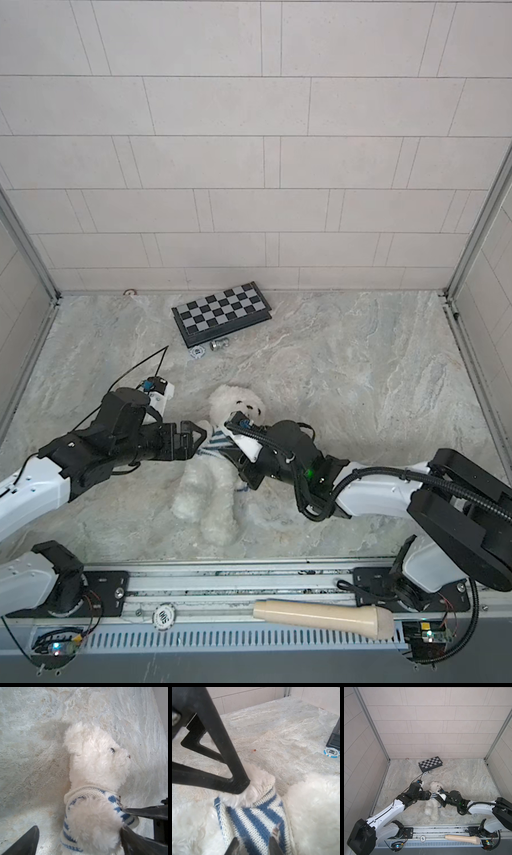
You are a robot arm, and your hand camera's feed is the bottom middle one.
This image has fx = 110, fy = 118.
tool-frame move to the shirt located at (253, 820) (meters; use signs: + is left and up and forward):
+0.00, +0.01, +0.02
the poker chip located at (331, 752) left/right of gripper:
right
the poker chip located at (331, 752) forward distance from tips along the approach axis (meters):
0.25
